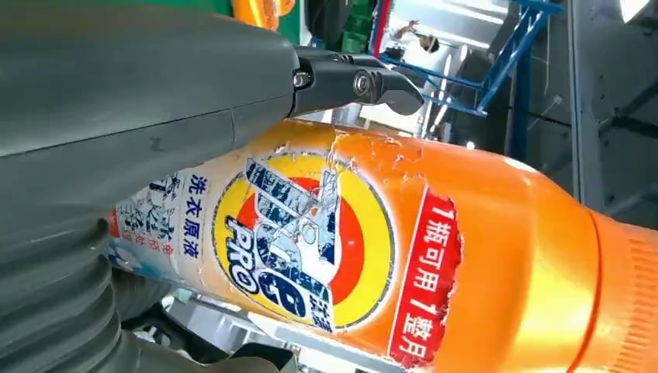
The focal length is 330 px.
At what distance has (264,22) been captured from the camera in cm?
54.1

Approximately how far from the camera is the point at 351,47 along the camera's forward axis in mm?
2715
